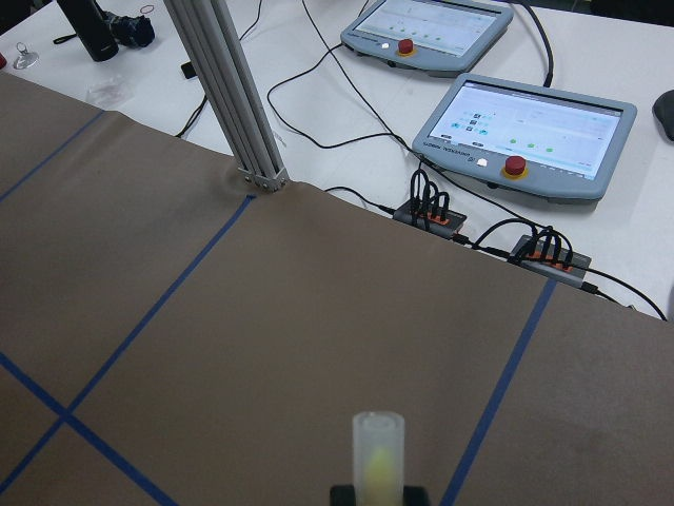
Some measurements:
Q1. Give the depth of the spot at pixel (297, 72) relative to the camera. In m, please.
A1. Around 1.032 m.

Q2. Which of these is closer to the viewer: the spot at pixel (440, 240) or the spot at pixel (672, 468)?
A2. The spot at pixel (672, 468).

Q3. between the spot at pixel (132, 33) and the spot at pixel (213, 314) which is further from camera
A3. The spot at pixel (132, 33).

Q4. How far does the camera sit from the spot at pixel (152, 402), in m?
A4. Around 0.536 m.

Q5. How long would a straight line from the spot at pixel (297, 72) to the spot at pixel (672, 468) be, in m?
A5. Around 0.917 m.

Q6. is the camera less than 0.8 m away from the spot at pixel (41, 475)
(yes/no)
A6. Yes.

